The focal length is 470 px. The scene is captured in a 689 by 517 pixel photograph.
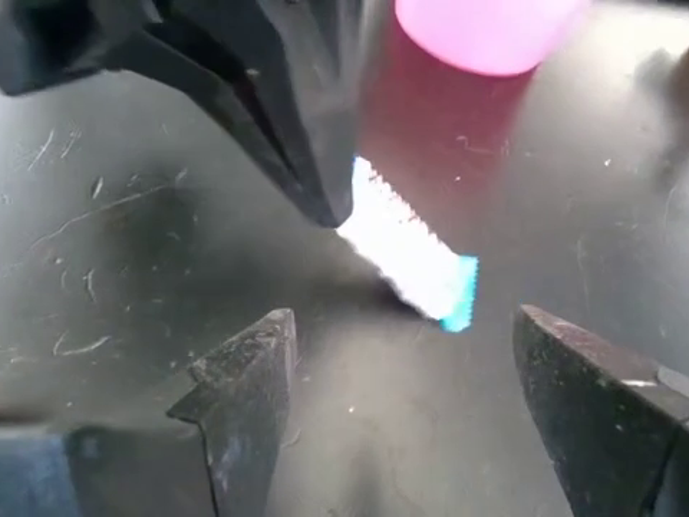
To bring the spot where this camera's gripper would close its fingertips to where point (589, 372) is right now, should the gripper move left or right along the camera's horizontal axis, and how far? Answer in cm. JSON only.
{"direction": "right", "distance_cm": 2.7}

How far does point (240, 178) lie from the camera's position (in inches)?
8.68

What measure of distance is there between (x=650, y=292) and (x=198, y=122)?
241 mm

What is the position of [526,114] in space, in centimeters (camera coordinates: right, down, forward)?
(11.2, -8.9, 28.2)

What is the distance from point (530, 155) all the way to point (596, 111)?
76 millimetres

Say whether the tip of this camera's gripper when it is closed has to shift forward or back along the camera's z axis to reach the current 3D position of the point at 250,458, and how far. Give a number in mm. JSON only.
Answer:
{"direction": "back", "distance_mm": 32}

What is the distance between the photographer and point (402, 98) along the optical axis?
10.63 inches

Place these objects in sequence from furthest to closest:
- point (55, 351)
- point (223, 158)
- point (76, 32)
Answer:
point (223, 158) → point (55, 351) → point (76, 32)

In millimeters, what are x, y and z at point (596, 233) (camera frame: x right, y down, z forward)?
(133, -13, 241)

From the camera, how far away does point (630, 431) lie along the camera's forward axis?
0.065 m

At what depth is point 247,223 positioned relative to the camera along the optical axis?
208 mm

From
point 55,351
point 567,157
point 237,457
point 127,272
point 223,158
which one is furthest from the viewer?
point 567,157

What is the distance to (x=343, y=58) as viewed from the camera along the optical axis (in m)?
0.129

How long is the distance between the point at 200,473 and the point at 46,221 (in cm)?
17.4

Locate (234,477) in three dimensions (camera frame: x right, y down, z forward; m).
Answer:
(-0.017, 0.033, 0.071)

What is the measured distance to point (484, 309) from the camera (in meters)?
0.205

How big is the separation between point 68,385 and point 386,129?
188 mm

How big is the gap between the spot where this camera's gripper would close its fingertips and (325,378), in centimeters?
7.7

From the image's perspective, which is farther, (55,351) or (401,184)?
(401,184)

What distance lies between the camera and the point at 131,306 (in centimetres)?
18.0

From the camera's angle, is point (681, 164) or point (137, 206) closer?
point (137, 206)

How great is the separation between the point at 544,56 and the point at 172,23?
28.4cm

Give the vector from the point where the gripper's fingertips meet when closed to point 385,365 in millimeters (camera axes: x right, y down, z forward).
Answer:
(3, 24, 75)

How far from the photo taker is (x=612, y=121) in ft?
0.966

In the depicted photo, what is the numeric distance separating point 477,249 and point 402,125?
84mm

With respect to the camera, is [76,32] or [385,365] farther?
[385,365]

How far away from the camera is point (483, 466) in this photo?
0.558 feet
